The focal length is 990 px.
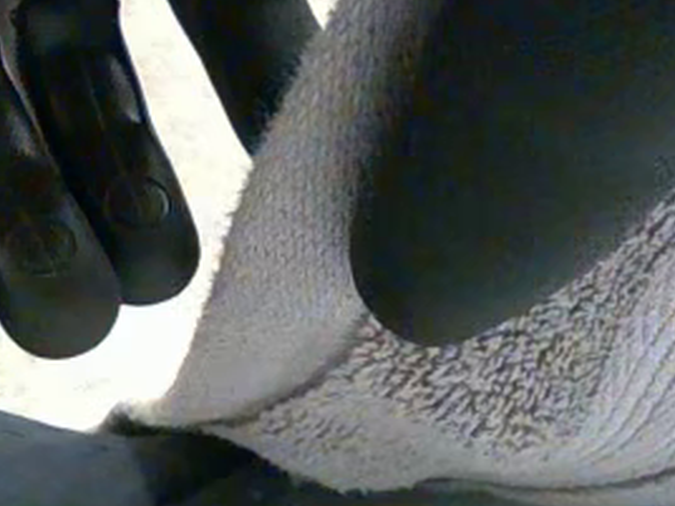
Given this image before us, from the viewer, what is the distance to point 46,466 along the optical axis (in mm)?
219

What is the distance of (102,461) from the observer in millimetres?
220

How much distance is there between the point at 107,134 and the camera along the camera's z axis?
131 millimetres

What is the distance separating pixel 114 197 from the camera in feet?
0.428

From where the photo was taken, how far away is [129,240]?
131 millimetres

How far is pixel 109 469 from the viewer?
0.215m

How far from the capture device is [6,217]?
117mm
